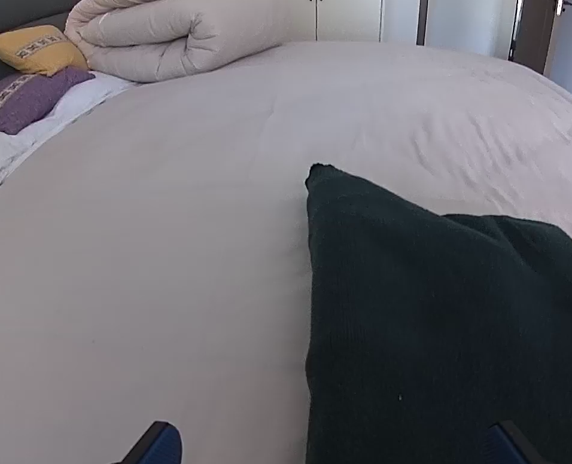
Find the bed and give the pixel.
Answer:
(152, 238)

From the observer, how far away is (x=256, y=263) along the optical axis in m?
0.366

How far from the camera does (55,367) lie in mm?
281

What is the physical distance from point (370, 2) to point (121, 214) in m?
2.271

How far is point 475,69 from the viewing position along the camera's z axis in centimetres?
100.1

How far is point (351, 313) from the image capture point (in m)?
0.255

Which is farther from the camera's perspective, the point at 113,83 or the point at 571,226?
the point at 113,83

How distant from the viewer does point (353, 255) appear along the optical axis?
0.300 metres

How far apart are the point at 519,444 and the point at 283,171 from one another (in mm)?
468

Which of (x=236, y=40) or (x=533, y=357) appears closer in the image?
(x=533, y=357)

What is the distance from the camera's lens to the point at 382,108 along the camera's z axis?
68.9 centimetres

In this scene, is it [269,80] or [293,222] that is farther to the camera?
[269,80]

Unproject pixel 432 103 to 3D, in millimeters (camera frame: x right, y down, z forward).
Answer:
(299, -290, 708)

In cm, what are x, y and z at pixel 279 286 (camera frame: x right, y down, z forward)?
(-0.6, 5.0, 33.8)

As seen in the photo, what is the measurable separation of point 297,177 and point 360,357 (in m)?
0.314

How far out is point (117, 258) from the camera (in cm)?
39.5

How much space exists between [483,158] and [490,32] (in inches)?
124.03

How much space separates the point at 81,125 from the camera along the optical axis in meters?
0.911
